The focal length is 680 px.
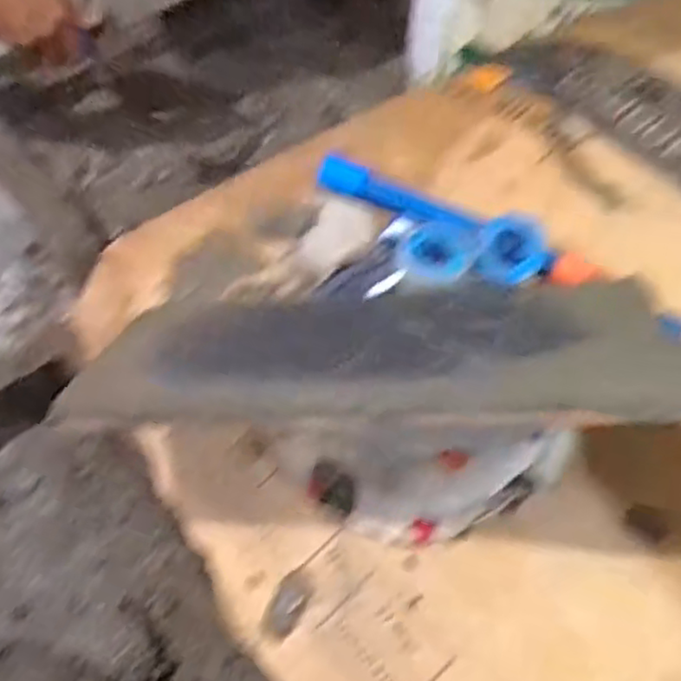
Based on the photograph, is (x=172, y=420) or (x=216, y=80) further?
(x=216, y=80)

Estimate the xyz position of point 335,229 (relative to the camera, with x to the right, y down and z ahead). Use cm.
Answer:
(-0.3, -7.3, 44.4)

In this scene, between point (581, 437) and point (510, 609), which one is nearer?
point (510, 609)

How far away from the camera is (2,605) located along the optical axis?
0.661 metres

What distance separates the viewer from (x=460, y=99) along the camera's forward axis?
21.56 inches

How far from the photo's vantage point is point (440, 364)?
32.1cm

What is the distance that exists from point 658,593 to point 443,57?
2.029 feet

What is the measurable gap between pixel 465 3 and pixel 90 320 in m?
0.513

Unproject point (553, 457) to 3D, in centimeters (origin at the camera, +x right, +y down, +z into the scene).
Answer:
(12.1, 6.6, 38.7)

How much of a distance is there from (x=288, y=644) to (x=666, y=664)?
0.187 metres

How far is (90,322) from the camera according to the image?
1.560 feet

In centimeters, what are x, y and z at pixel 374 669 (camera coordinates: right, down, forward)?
(1.7, 16.6, 34.3)

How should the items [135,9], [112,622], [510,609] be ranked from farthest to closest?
[135,9]
[112,622]
[510,609]

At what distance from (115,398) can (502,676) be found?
0.792 ft

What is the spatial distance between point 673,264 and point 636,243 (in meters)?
0.029

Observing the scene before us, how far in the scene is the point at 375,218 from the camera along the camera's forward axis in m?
0.458

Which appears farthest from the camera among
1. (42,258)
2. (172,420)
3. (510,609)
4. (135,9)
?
(42,258)

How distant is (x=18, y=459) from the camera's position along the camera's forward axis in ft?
2.370

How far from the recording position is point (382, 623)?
35.0cm

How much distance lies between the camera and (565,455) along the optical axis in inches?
15.27

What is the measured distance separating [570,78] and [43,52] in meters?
0.609

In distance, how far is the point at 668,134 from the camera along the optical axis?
51.1 centimetres

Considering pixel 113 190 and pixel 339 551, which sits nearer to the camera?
pixel 339 551
